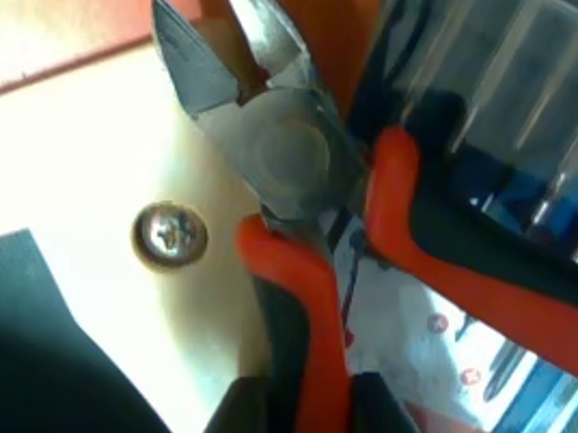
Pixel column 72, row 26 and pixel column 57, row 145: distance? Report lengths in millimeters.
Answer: 17 millimeters
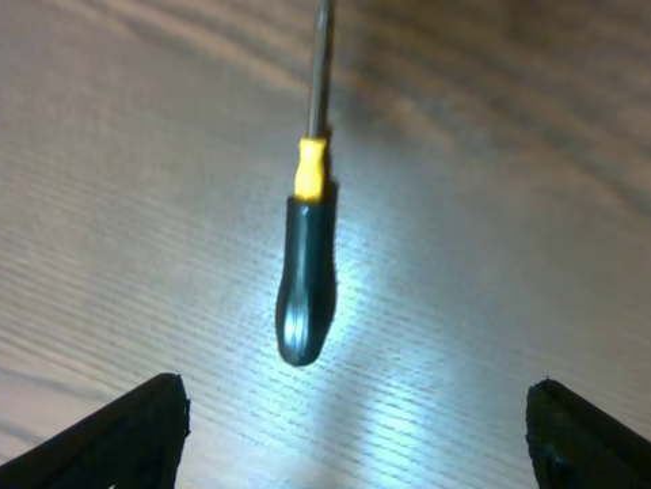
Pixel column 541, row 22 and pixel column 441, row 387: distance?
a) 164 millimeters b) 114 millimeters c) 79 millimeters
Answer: a) 164 millimeters
